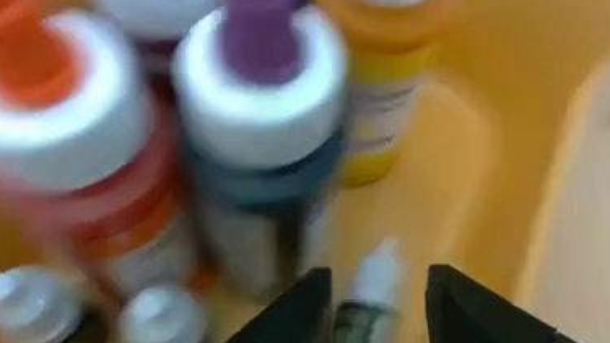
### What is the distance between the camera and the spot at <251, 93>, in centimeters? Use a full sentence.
Relative to the camera, the spot at <251, 93> sits at a depth of 9 cm.

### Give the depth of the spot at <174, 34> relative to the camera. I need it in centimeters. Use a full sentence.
The spot at <174, 34> appears at a camera distance of 11 cm.

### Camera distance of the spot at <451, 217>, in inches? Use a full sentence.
The camera sees the spot at <451, 217> at a depth of 7 in.

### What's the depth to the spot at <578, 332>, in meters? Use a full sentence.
From the viewpoint of this photo, the spot at <578, 332> is 0.17 m away.

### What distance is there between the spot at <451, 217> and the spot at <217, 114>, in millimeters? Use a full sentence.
distance from the spot at <451, 217> to the spot at <217, 114> is roughly 116 mm

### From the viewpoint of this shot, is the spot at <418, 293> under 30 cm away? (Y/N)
Y

